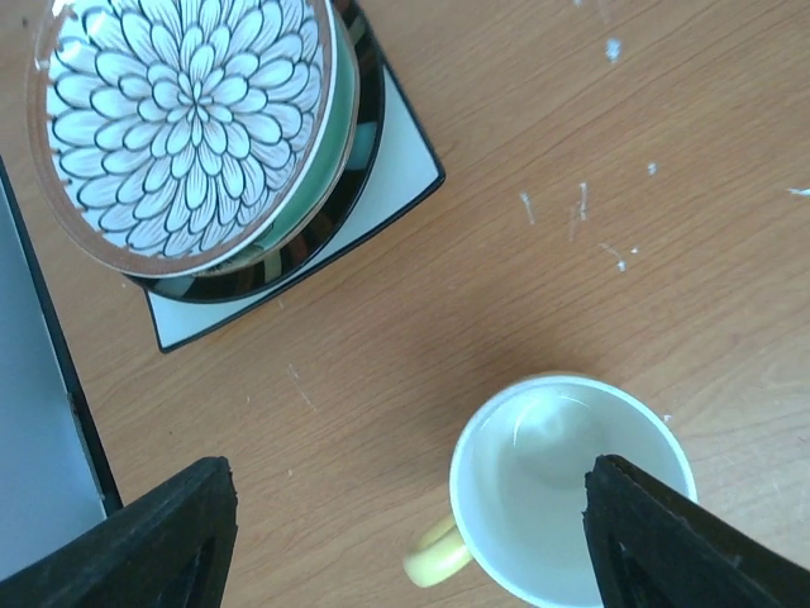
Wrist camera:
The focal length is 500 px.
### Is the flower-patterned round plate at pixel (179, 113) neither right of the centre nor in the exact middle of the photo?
yes

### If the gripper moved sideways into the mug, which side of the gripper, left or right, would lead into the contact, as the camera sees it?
right

